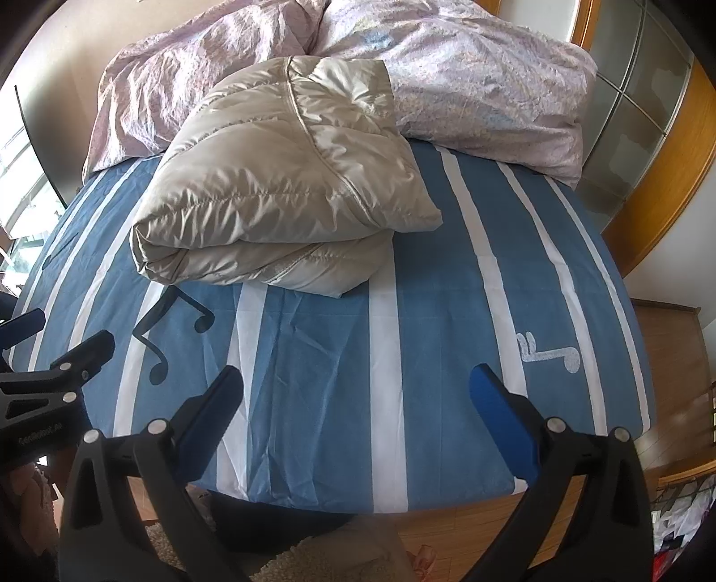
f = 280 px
The camera is separated from the spot at pixel (504, 202) by 14.7 inches.
The distance between the lens and the spot at pixel (200, 167) is 6.5 inches.
The estimated depth of the spot at pixel (464, 190) from the camera is 14.8 inches.
Between the spot at pixel (271, 495) and the spot at pixel (359, 324), the nearer to the camera turns out to be the spot at pixel (271, 495).
